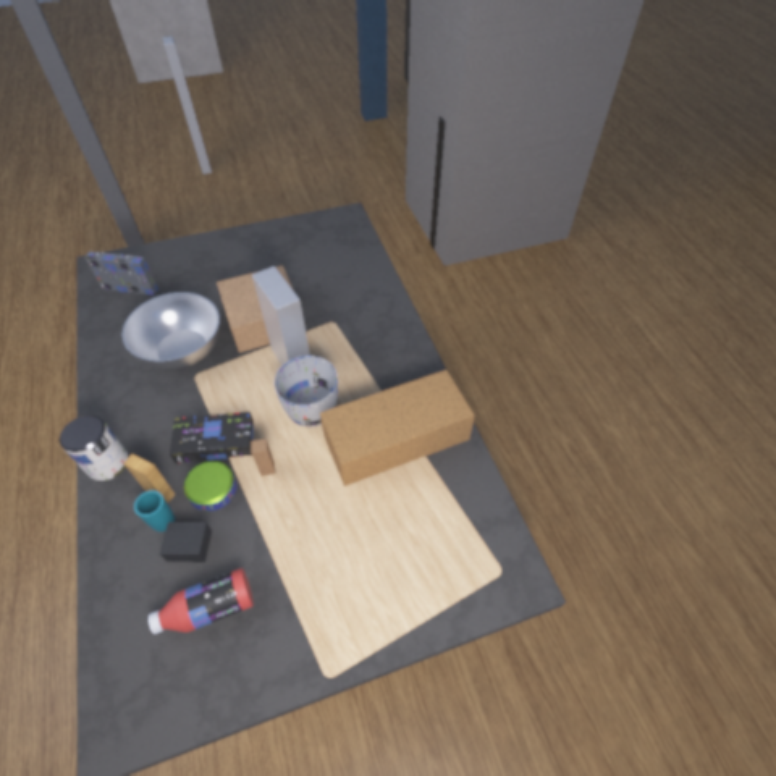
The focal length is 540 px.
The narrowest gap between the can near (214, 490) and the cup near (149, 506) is 3.0 cm.
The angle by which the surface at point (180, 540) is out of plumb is 90°.
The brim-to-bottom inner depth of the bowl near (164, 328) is 7.0 cm.
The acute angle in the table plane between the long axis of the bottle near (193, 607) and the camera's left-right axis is 22°.
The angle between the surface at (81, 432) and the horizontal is 0°.
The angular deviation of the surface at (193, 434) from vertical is 90°.
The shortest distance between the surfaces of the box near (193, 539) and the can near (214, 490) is 3.4 cm.
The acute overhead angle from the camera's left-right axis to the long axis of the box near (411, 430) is 23°.
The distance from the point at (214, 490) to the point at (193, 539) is 8.9 cm.
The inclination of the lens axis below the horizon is 53°.
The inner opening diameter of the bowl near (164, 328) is 18.5 cm.
